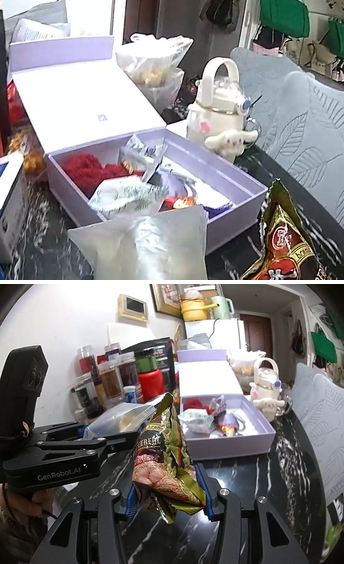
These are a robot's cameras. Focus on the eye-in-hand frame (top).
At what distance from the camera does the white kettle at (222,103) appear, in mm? Maybe 429 millimetres.
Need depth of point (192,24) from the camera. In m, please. Close to 3.025 metres.
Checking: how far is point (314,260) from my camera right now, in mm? Around 99 millimetres.
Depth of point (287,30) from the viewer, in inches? It's roughly 72.8 inches from the lens.
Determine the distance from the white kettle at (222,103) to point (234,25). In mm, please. 2023 millimetres or so.
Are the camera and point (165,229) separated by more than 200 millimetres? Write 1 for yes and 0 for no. 0
